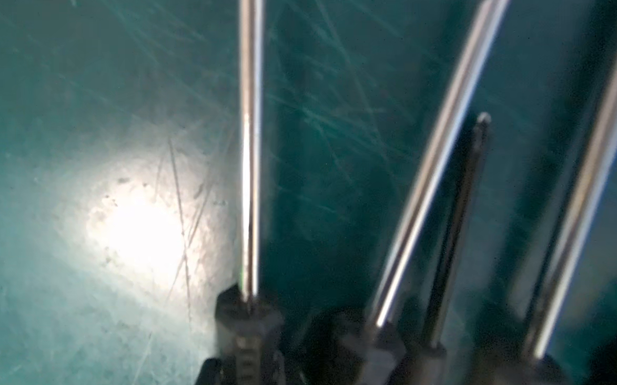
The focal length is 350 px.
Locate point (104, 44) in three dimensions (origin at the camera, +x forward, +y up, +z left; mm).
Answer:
(69, 30, 44)

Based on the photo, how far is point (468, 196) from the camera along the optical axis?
0.081 meters

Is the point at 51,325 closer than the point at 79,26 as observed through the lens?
No

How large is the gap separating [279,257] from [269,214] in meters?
0.011

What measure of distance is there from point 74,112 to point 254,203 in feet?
0.154

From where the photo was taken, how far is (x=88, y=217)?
0.269 feet

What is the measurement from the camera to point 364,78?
7.6cm

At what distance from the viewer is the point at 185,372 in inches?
3.88

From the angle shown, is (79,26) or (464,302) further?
(464,302)

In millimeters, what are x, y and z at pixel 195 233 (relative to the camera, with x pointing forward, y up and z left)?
(85, -10, 28)

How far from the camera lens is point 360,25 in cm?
7.2

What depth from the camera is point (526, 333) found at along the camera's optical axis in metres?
0.089

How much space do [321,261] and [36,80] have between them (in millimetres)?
79

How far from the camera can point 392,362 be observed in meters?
0.084

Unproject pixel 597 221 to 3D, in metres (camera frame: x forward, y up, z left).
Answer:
(0.088, -0.006, -0.058)

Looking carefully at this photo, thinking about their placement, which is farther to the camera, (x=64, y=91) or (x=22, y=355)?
(x=22, y=355)

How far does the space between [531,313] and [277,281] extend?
0.055 m

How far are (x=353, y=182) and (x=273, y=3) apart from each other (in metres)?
0.039

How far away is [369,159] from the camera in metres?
0.081

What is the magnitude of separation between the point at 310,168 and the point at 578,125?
0.168 feet

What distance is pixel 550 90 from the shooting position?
78mm
